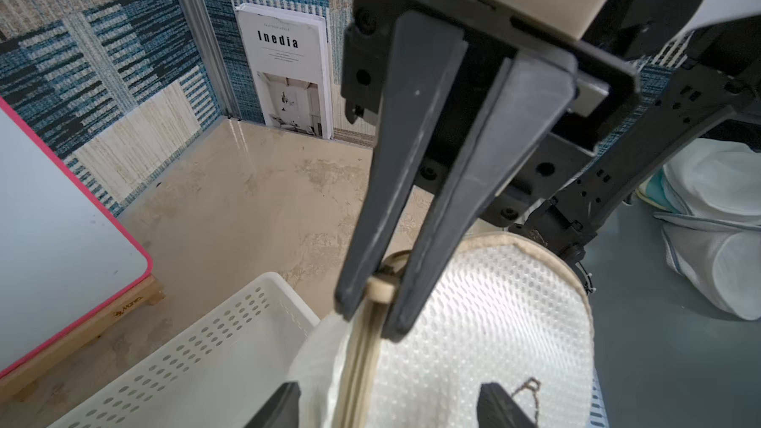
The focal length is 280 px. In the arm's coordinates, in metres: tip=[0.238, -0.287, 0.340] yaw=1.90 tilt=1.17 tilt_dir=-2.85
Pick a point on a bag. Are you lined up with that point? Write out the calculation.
Bag: at (483, 324)
Going straight down, the gripper lands at: (392, 396)
Offset right in the picture ≈ 0.037 m
Offset up in the picture ≈ 0.024 m
Picture right, in the arm's axes = (cos(yaw), sin(yaw)) = (cos(1.90), sin(1.90)) = (-0.323, 0.946)
Picture up, in the arm's axes = (-sin(yaw), cos(yaw)) = (-0.946, -0.323)
Move = offset right × picture right + offset up × picture up = 0.037 × (-0.323, 0.946) + 0.024 × (-0.946, -0.323) = (-0.035, 0.027) m
Target = tip + move = (0.238, -0.287) + (-0.035, 0.027) = (0.203, -0.260) m
Distance to move = √((-0.035)² + 0.027²) = 0.044 m
Lined up (within 0.02 m)? 0.044 ≥ 0.02, so no
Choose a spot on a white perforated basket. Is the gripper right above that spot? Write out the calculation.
White perforated basket: at (153, 406)
Going straight down, the gripper lands at: (392, 396)
Offset right in the picture ≈ -0.260 m
Offset up in the picture ≈ 0.049 m (as if seen from straight overhead; perspective puts the point's pixel below the landing spot)
Picture right, in the arm's axes = (cos(yaw), sin(yaw)) = (cos(1.90), sin(1.90)) = (-0.323, 0.946)
Picture up, in the arm's axes = (-sin(yaw), cos(yaw)) = (-0.946, -0.323)
Move = offset right × picture right + offset up × picture up = -0.260 × (-0.323, 0.946) + 0.049 × (-0.946, -0.323) = (0.038, -0.262) m
Target = tip + move = (0.238, -0.287) + (0.038, -0.262) = (0.276, -0.549) m
Distance to move = √(0.038² + (-0.262)²) = 0.265 m
Lined up (within 0.02 m)? 0.265 ≥ 0.02, so no
